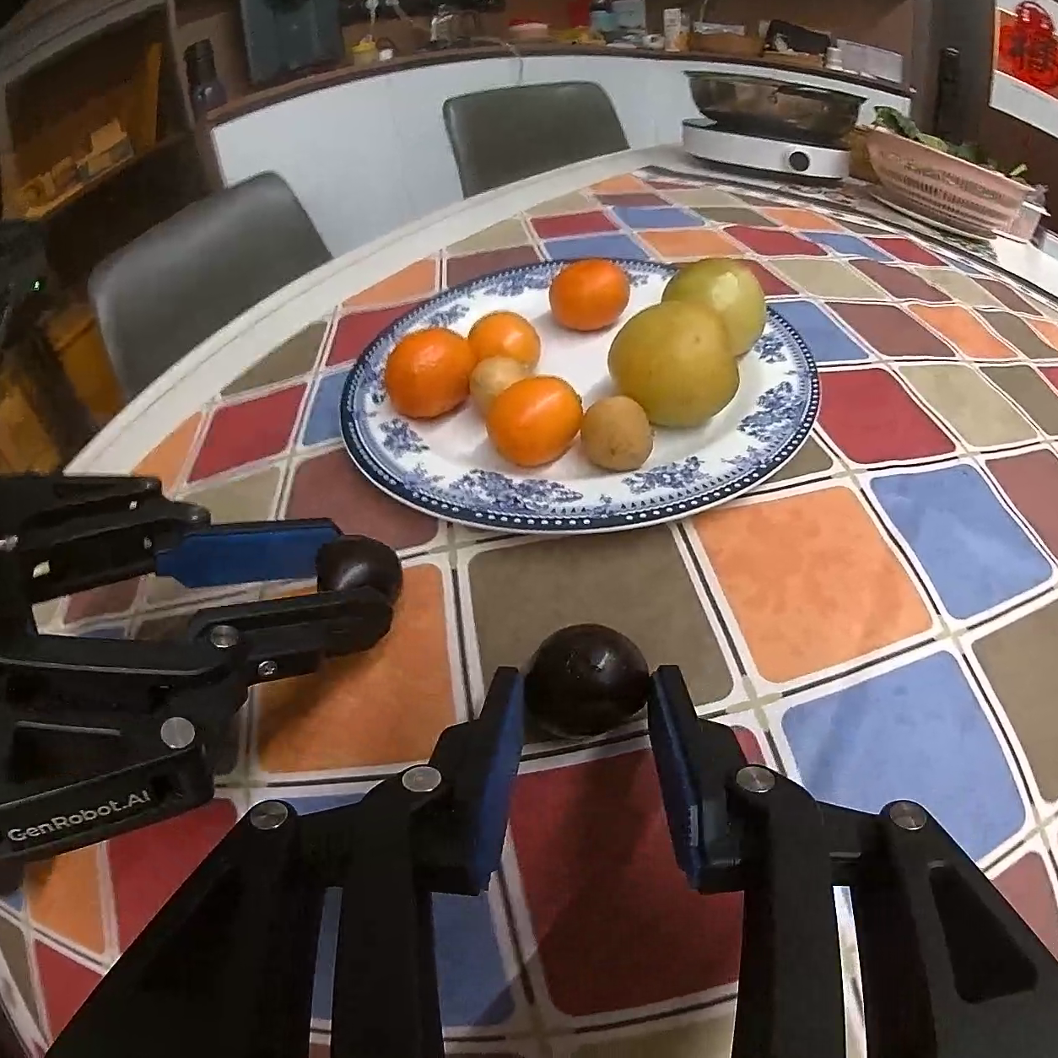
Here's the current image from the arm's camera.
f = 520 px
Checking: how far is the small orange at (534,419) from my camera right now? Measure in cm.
It's about 17.5 cm away.
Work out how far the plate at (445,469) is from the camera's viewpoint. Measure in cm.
18.2 cm or so.
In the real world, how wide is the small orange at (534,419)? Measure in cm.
My estimate is 3.1 cm.
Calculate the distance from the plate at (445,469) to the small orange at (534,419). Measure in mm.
Around 38 mm.
